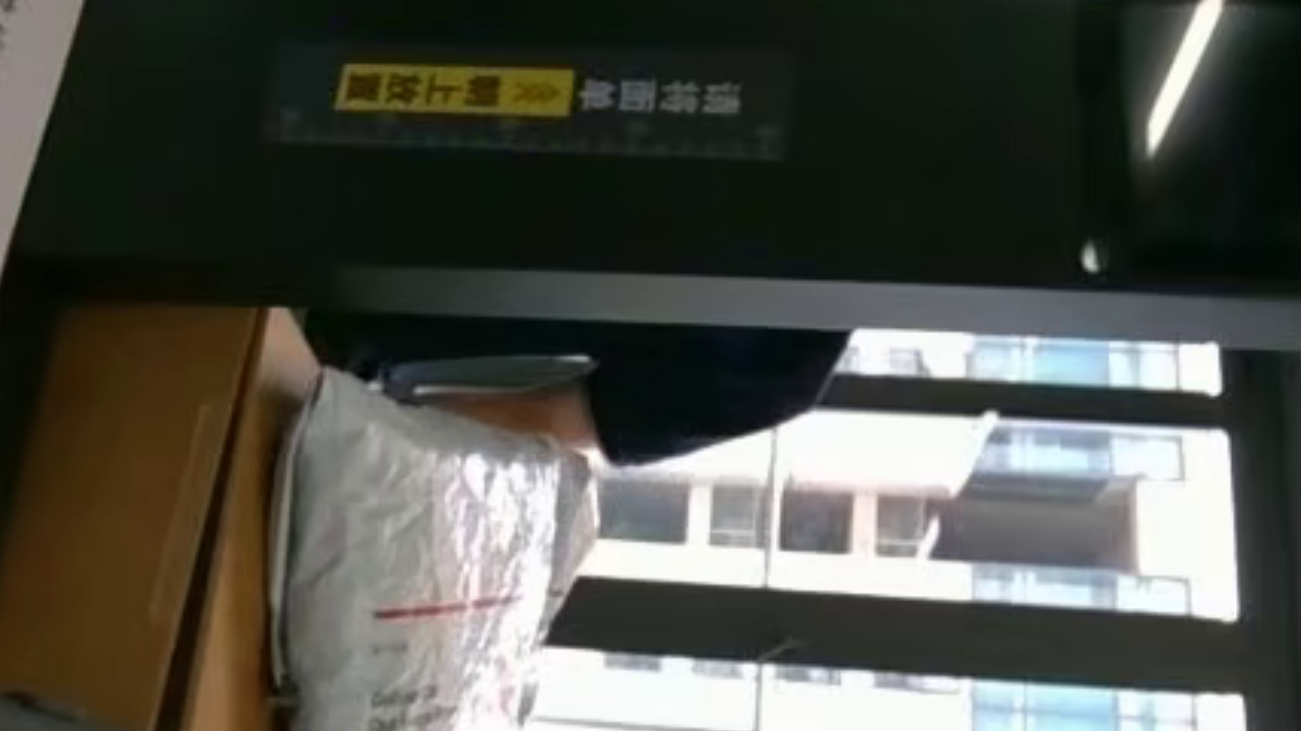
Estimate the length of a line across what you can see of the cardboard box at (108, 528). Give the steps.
Real size ≈ 10.2 cm
Edge pixels: (10, 520), (265, 542)
Apparent size = √((265 - 10)² + (542 - 520)²) = 256 px
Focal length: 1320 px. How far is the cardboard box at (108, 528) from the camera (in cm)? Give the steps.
Distance = focal length · real size / apparent size = 1320 · 10.2 / 256 = 52.6 cm
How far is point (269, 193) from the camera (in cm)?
53.0
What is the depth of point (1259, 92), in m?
0.499
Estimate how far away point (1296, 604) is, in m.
3.034
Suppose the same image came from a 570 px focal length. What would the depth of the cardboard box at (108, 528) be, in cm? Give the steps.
Distance = focal length · real size / apparent size = 570 · 10.2 / 256 = 22.7 cm
